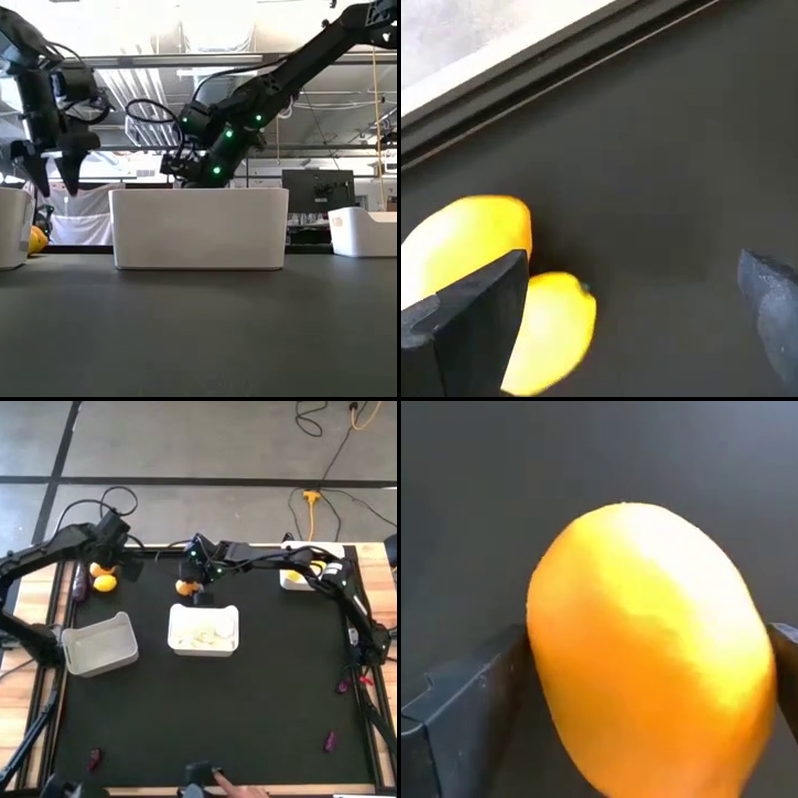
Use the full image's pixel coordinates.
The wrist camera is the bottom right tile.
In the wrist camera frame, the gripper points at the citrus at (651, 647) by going up.
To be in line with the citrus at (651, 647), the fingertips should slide 0.004 meters left.
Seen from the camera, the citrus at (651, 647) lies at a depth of 0.084 meters.
